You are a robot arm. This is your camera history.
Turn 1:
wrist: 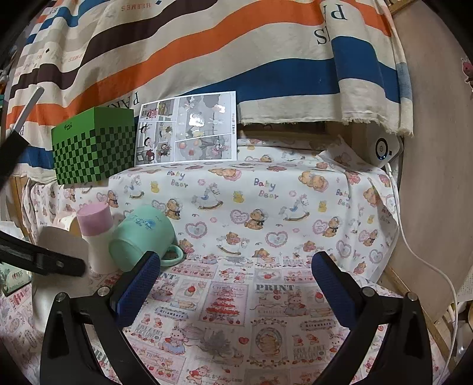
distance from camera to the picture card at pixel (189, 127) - 34.7 cm.
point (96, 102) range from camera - 29.9 cm.
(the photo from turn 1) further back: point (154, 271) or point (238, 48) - Point (238, 48).
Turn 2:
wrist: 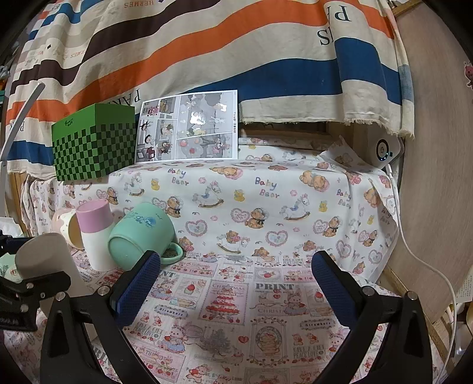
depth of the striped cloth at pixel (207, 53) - 29.9 cm.
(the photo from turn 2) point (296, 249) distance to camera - 29.2 cm.
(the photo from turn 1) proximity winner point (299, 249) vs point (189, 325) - Point (189, 325).
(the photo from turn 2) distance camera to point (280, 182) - 25.1 cm.
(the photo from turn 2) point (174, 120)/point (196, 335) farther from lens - Point (174, 120).
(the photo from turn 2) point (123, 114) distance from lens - 29.0 cm.
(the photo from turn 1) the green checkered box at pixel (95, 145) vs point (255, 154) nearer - The green checkered box at pixel (95, 145).
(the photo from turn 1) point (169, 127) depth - 34.7 cm.
